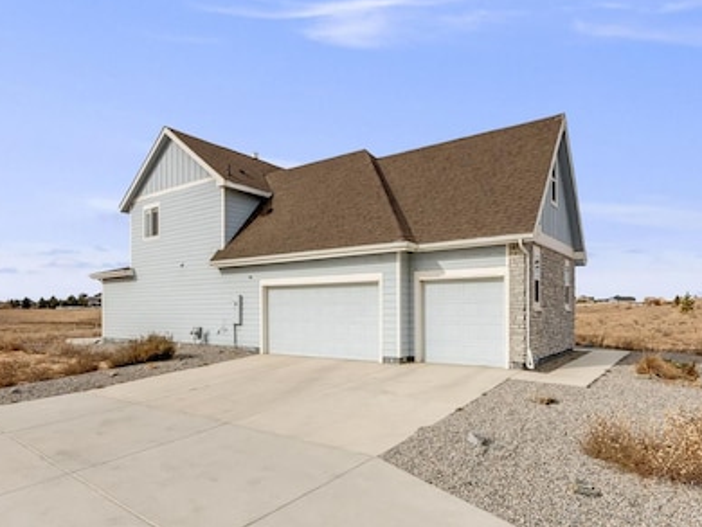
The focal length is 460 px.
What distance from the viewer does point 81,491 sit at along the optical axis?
4.41m

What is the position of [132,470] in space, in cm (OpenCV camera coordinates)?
(-254, 241, 502)

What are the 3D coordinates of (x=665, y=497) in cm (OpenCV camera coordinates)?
(303, 228, 436)

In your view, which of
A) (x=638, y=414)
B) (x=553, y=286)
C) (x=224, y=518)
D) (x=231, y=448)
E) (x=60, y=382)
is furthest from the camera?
(x=553, y=286)

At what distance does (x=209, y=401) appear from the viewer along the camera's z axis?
840 centimetres

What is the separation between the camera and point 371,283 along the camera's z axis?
43.5 feet

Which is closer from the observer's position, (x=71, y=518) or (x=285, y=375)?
(x=71, y=518)

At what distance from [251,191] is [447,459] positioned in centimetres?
1458

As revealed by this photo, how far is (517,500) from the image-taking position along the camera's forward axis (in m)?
4.25

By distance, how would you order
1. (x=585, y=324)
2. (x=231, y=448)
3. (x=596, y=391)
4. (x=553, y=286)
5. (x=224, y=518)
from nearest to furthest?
1. (x=224, y=518)
2. (x=231, y=448)
3. (x=596, y=391)
4. (x=553, y=286)
5. (x=585, y=324)

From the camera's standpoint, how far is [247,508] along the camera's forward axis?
13.2ft

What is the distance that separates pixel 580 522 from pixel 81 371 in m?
12.5

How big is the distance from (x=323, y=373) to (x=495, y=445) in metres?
6.07

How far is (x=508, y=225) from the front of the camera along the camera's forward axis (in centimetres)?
1180

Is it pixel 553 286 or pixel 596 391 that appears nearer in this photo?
pixel 596 391

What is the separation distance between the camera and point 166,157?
19074 mm

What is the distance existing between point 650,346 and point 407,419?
14.7 metres

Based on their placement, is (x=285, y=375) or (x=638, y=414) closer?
(x=638, y=414)

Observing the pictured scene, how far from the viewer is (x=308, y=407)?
7.90 meters

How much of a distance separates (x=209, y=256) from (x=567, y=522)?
15345mm

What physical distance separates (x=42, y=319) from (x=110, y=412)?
5221cm

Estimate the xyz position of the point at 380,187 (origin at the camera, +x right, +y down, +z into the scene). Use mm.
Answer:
(917, -2324, 15188)

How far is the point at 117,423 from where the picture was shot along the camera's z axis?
6.97m
